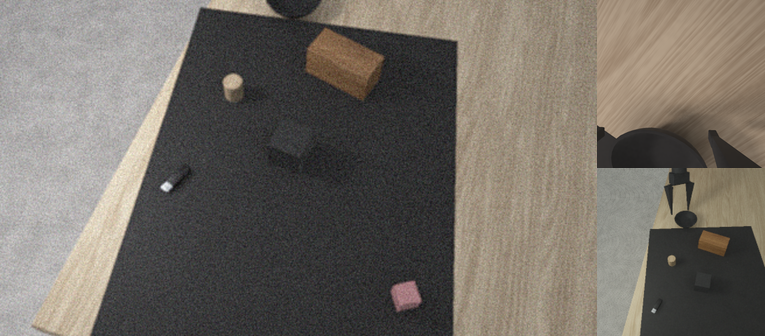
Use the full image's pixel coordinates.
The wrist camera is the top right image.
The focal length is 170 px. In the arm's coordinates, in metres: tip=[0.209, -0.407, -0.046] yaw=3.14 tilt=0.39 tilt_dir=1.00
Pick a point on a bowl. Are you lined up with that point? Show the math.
Bowl: pixel (653, 150)
Where the gripper would land: (658, 129)
Offset right in the image: about -0.015 m
Offset up in the image: about -0.044 m
Image right, in the arm's axes = (cos(yaw), sin(yaw)) = (cos(3.14), sin(3.14)) = (-1.000, 0.002)
Image up, in the arm's axes = (-sin(yaw), cos(yaw)) = (-0.002, -1.000)
Move = offset right * image right + offset up * image up = -0.015 * (-1.000, 0.002) + (-0.044) * (-0.002, -1.000) = (0.015, 0.044) m
Goal = tip + move = (0.209, -0.407) + (0.015, 0.044) = (0.224, -0.363) m
Length of the move = sqrt(0.015^2 + 0.044^2) = 0.046 m
Lined up (within 0.02 m)? 0.046 >= 0.02, so no
